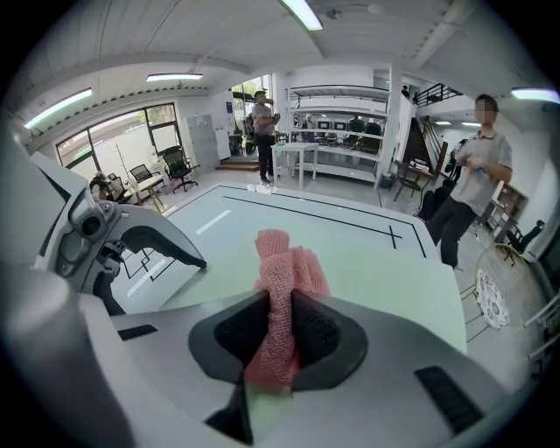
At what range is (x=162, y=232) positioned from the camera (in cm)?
10.8

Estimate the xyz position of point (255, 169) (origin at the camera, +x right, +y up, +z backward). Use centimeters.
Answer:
(-69.4, 158.5, -348.7)

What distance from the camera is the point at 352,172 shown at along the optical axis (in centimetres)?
266.2

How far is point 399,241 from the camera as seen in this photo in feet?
0.76

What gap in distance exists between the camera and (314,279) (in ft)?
0.37

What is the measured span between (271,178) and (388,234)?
2.77 m

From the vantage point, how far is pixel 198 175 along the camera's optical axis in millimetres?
3526

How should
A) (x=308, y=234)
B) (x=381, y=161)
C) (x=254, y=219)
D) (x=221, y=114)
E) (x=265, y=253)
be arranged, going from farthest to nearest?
1. (x=221, y=114)
2. (x=381, y=161)
3. (x=254, y=219)
4. (x=308, y=234)
5. (x=265, y=253)

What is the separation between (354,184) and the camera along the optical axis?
8.181 feet

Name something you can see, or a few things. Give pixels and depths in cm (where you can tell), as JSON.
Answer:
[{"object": "sheet", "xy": [394, 262]}, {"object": "cloth", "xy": [282, 262], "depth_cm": 10.6}]

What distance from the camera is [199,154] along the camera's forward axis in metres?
3.33

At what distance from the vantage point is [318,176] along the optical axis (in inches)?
113.66

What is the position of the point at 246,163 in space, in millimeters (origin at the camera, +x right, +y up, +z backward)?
(-1052, 1921, -3744)

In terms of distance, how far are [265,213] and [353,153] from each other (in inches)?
119.18

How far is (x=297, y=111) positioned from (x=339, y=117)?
3.175ft

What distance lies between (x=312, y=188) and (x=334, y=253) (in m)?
2.34

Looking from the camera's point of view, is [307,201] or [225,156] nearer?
[307,201]
